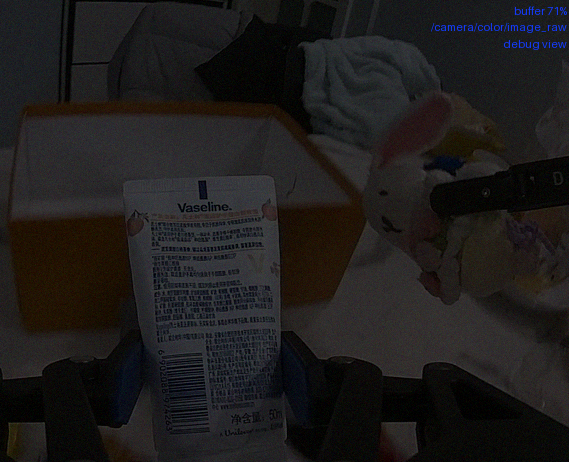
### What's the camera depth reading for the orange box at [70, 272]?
~29.6 centimeters

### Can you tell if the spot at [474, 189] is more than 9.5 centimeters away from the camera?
Yes

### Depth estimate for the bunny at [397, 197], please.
~27.0 centimeters

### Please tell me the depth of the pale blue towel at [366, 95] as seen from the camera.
~80.9 centimeters

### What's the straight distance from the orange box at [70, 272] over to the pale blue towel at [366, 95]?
~66.2 centimeters

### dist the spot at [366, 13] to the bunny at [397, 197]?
~121.3 centimeters

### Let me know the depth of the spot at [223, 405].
~13.4 centimeters

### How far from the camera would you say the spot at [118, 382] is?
~9.9 centimeters

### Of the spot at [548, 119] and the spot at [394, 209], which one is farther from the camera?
The spot at [548, 119]

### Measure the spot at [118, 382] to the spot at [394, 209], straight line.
~21.0 centimeters

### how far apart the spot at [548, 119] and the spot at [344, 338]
~52.0 centimeters

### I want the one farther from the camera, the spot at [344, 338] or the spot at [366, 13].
The spot at [366, 13]

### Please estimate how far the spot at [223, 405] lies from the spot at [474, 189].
~16.1 centimeters

